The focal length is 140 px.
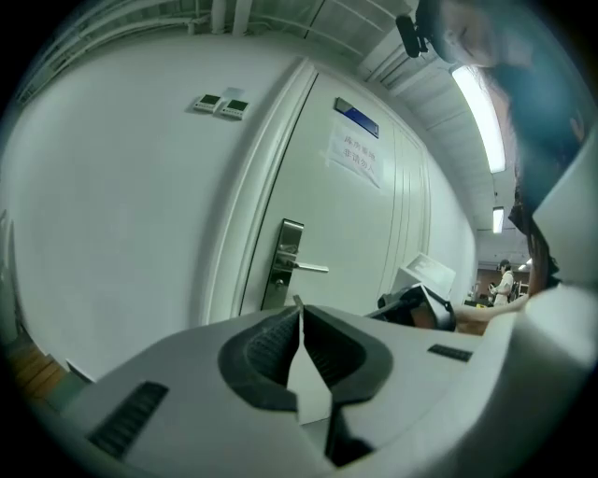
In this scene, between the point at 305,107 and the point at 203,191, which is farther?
the point at 305,107

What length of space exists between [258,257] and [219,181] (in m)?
0.254

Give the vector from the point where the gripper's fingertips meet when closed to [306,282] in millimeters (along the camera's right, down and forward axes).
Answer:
(11, 96, 347)

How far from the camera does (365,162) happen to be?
558 millimetres

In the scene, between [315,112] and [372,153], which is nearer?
[315,112]

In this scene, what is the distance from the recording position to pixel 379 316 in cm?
11.5

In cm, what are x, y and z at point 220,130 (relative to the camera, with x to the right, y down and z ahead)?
(-26.2, -35.6, 36.2)

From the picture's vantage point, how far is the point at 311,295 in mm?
463

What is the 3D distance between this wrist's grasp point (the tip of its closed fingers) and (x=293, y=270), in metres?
0.337

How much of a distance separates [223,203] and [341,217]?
0.397m

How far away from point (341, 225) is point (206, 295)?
1.612ft

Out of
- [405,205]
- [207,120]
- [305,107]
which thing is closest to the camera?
[207,120]

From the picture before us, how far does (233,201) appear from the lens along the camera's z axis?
1.179ft

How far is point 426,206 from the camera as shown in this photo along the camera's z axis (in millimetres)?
741

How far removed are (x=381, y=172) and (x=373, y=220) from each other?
26.2cm

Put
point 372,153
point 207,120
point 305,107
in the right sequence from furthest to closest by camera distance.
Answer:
point 372,153
point 305,107
point 207,120

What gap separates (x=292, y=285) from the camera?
44.1 centimetres

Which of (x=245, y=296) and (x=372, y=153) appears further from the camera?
(x=372, y=153)

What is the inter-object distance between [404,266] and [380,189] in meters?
0.573

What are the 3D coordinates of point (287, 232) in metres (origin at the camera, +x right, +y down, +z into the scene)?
(-0.040, -0.015, 0.427)

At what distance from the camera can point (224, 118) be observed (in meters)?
0.363

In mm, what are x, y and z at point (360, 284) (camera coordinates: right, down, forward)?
(246, 192, 540)

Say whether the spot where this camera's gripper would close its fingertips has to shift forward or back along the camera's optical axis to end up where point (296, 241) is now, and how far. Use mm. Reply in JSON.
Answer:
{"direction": "forward", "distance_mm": 326}

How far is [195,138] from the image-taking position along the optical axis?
33.3cm

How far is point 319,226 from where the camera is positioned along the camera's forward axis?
18.69 inches

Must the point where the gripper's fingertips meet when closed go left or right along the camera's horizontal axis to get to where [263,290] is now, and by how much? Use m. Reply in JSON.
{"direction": "left", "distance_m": 0.119}

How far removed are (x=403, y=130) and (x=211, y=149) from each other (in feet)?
3.891
